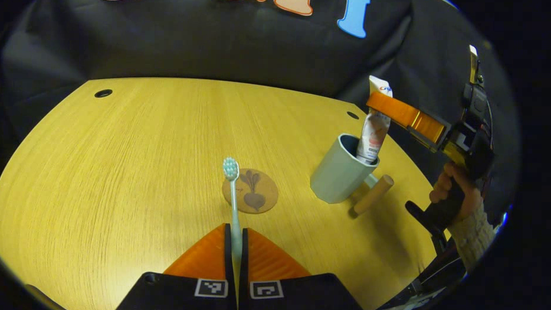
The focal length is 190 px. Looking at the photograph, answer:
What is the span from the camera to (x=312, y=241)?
0.217 metres

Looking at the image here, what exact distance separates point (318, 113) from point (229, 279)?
54.5cm

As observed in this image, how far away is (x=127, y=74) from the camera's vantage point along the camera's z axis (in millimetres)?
402

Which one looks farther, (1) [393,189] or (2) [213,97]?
(2) [213,97]

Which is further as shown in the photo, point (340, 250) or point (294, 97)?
point (294, 97)

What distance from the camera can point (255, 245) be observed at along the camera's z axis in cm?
11.1

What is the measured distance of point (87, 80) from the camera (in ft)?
1.075

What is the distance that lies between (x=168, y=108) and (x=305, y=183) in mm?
332

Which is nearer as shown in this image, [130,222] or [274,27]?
[130,222]

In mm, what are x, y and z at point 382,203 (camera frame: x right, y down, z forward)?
(214, 104, 317)

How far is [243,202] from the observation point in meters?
0.230

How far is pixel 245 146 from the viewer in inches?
12.73

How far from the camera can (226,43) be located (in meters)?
0.469

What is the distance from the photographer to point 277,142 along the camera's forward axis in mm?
362

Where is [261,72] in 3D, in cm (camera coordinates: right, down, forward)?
(-3.8, -32.0, 58.9)

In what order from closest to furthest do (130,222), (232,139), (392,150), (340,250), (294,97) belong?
(130,222) < (340,250) < (232,139) < (392,150) < (294,97)

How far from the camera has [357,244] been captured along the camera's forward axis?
0.231 m

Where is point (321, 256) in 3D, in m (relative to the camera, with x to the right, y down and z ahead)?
(0.064, 0.142, 0.202)

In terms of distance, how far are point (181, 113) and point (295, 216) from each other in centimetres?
31.7

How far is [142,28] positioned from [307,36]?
1.738ft

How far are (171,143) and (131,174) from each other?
0.306 feet

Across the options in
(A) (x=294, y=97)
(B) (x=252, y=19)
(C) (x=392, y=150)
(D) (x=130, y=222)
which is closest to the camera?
(D) (x=130, y=222)

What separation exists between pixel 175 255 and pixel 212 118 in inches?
11.81
